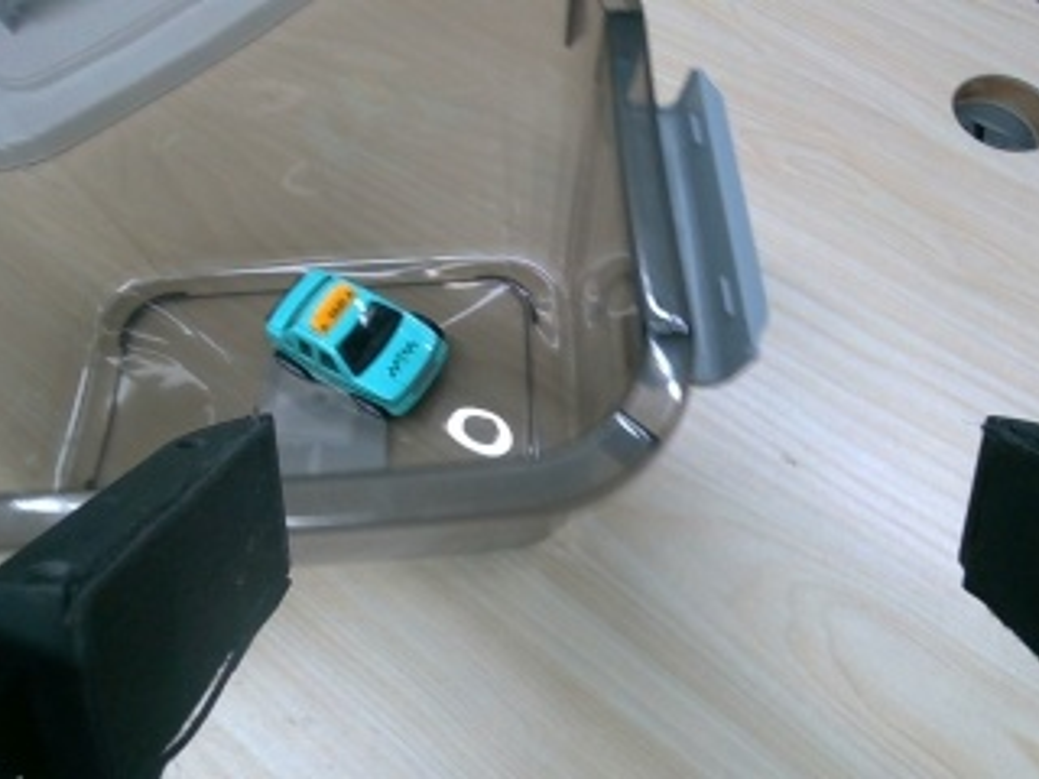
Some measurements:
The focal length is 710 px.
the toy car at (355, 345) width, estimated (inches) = 1.4
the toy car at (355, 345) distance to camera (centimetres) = 25.4
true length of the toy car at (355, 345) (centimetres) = 6.4
